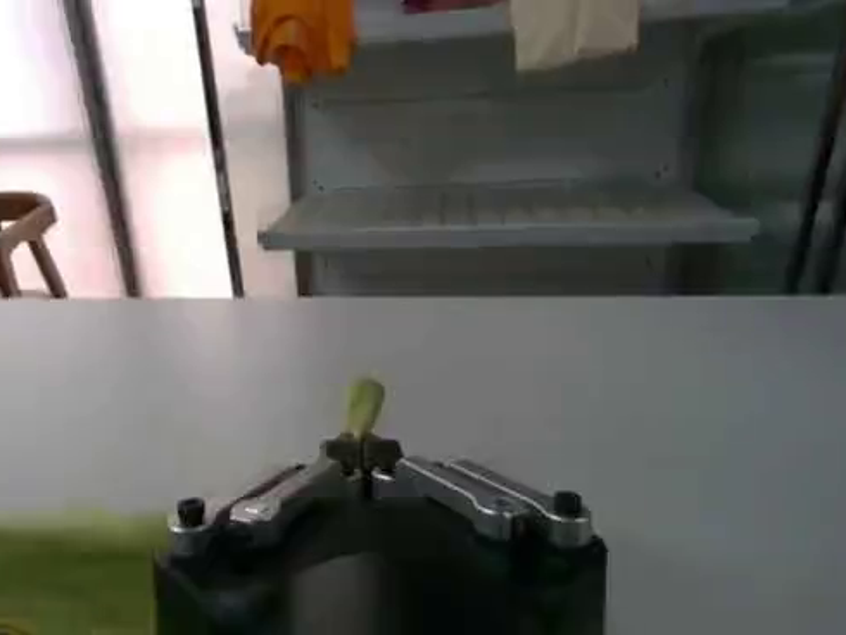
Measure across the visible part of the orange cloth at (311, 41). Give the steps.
True size ≈ 18.0 cm
Endpoints: (252, 41), (353, 41)
Apparent size = 353 - 252 = 101 px
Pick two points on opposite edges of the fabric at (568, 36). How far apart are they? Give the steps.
True size ≈ 18.9 cm
Endpoints: (515, 36), (637, 36)
Apparent size = 637 - 515 = 122 px
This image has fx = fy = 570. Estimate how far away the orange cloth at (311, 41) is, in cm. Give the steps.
Distance from the camera = focal length × true size / apparent size = 570 × 18.0 / 101 = 101.6 cm
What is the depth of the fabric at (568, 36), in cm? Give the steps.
Distance from the camera = focal length × true size / apparent size = 570 × 18.9 / 122 = 88.3 cm
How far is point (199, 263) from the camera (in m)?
1.871
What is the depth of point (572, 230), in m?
1.023
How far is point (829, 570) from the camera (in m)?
0.235
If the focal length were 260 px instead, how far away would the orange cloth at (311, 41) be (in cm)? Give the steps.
Distance from the camera = focal length × true size / apparent size = 260 × 18.0 / 101 = 46.3 cm
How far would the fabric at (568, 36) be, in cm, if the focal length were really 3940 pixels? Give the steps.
Distance from the camera = focal length × true size / apparent size = 3940 × 18.9 / 122 = 610.4 cm
